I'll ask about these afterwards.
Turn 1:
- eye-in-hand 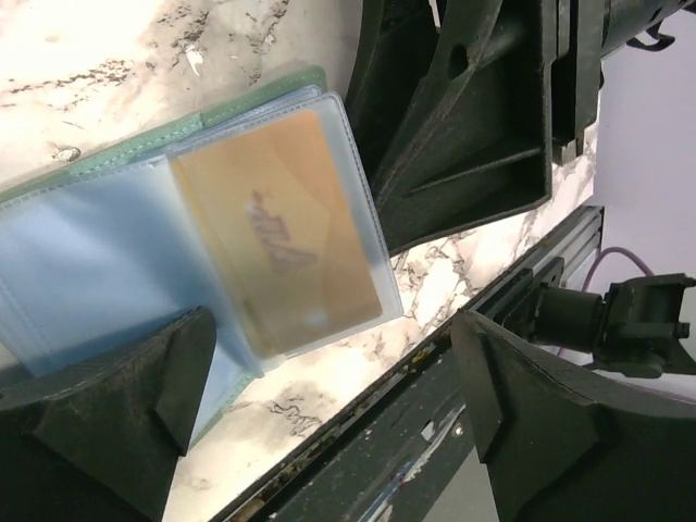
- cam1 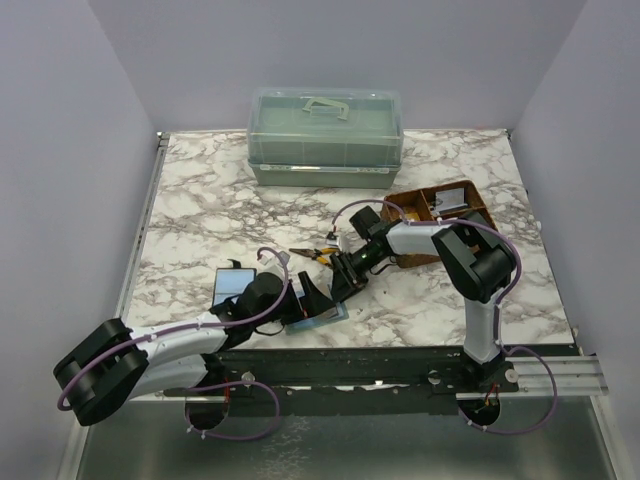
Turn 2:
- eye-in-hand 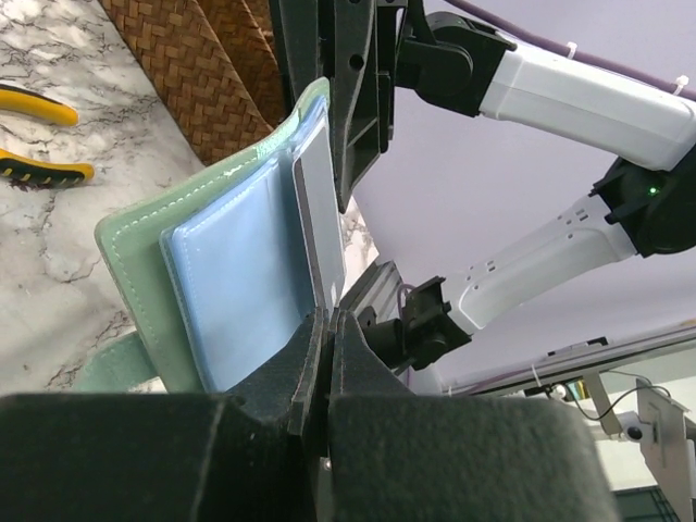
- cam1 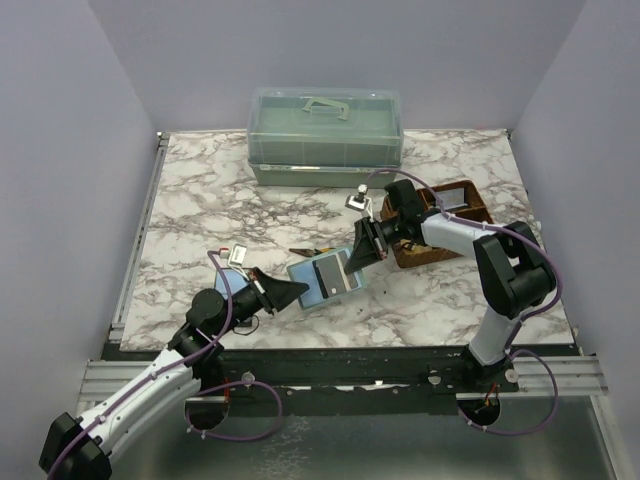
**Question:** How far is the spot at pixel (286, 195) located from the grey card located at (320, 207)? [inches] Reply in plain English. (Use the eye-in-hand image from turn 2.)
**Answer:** The real-world distance between the spot at pixel (286, 195) and the grey card located at (320, 207) is approximately 1.1 in.

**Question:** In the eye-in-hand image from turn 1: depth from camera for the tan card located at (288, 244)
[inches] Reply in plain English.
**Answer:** The estimated depth of the tan card located at (288, 244) from the camera is 5.7 in.

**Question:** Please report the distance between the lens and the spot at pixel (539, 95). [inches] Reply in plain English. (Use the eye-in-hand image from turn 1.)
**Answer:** From where the picture was taken, the spot at pixel (539, 95) is about 5.1 in away.

